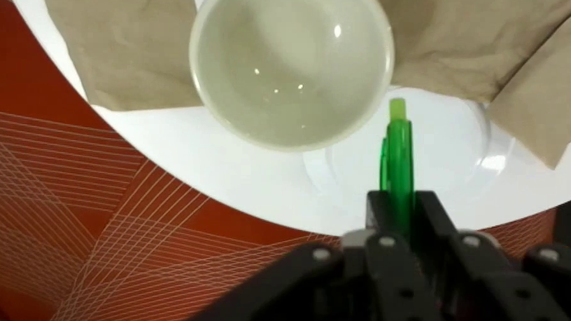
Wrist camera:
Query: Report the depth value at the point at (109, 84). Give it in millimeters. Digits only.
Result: 373
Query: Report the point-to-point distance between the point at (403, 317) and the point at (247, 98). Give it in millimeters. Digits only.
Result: 270
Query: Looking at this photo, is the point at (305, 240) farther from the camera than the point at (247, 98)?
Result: yes
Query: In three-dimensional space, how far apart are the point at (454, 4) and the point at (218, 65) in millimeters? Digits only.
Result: 174
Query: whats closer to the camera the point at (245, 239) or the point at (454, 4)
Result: point at (454, 4)
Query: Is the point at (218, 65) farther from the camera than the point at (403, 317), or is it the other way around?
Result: point at (218, 65)
